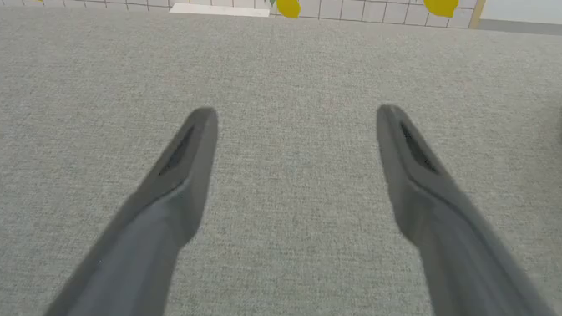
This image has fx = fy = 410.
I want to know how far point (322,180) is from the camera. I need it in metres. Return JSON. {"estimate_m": 0.230}
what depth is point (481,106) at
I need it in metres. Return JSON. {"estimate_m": 0.285}
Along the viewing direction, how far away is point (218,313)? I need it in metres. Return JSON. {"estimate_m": 0.180}
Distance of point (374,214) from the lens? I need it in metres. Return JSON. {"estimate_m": 0.216}
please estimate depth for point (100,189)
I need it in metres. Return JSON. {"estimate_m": 0.220}
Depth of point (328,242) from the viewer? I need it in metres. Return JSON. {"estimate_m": 0.204}
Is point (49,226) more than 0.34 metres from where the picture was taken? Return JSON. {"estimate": false}
